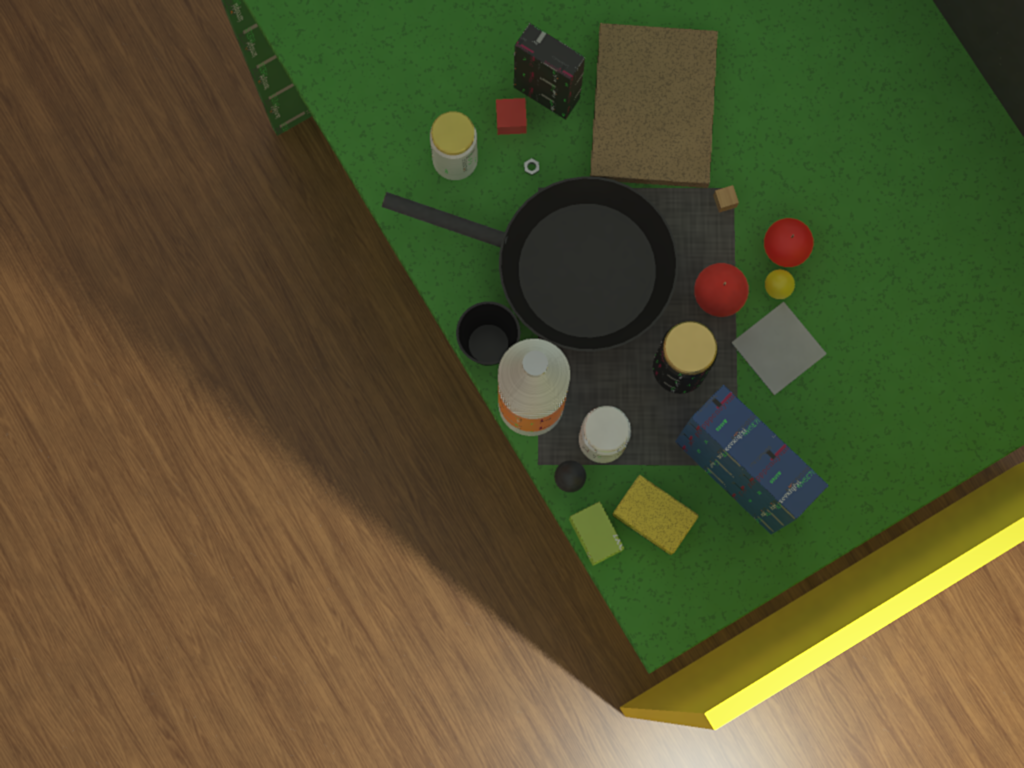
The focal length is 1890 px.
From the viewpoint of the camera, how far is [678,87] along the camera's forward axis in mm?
2593

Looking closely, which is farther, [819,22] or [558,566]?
[558,566]

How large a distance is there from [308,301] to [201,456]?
13.71 inches

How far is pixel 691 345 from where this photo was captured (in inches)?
94.57

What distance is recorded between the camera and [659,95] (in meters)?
2.591

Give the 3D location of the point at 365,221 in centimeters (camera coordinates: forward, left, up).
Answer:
(355.3, 27.5, 30.5)

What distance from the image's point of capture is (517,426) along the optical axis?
2478 millimetres

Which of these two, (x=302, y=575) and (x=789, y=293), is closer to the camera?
(x=789, y=293)

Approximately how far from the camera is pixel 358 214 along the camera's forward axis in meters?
3.555

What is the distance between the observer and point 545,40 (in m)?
2.447

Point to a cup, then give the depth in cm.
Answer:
(487, 332), 255.6 cm

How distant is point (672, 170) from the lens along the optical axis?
8.443ft

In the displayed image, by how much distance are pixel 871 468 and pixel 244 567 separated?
4.424ft

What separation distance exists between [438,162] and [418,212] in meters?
0.074

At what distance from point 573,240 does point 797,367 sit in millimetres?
348

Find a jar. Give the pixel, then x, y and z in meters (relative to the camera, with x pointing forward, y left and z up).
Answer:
[604, 434], at (2.427, -0.119, -0.065)

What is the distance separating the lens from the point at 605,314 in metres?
2.560

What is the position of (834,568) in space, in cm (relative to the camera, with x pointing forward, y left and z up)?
(345.1, -58.8, -33.6)
